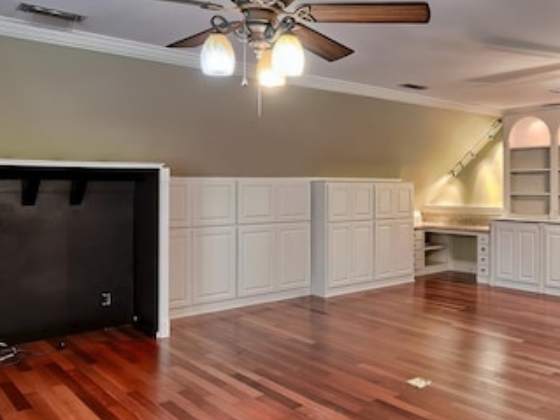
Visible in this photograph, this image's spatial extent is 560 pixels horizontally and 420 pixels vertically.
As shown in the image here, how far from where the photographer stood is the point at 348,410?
11.2ft

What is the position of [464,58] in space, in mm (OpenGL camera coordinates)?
(1708, 1403, -4815)

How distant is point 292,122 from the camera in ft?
19.9

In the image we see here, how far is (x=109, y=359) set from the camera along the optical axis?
4685 millimetres

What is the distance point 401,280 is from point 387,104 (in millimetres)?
2412

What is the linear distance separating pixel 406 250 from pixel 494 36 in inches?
151

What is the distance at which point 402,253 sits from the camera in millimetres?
7357

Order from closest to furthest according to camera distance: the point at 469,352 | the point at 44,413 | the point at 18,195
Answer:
the point at 44,413 → the point at 469,352 → the point at 18,195

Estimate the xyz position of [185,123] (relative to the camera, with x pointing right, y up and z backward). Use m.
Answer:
(-0.87, 0.84, -5.55)

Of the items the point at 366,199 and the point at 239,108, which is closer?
the point at 239,108

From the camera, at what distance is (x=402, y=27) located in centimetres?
398

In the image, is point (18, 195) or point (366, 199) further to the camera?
point (366, 199)

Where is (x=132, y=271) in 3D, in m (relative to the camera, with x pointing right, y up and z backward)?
(-1.36, -0.58, -5.76)

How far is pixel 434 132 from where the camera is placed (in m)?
7.34

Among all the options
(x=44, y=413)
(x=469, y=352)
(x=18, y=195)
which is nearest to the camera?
(x=44, y=413)

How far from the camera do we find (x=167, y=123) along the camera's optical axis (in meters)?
5.48

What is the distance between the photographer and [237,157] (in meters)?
6.13

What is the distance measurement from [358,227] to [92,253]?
9.84ft

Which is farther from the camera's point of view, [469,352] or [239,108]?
[239,108]

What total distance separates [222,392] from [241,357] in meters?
0.72

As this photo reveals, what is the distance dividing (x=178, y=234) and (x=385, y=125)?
2.83 m

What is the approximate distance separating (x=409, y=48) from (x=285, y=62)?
8.22ft

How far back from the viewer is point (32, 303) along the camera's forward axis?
5.31 metres
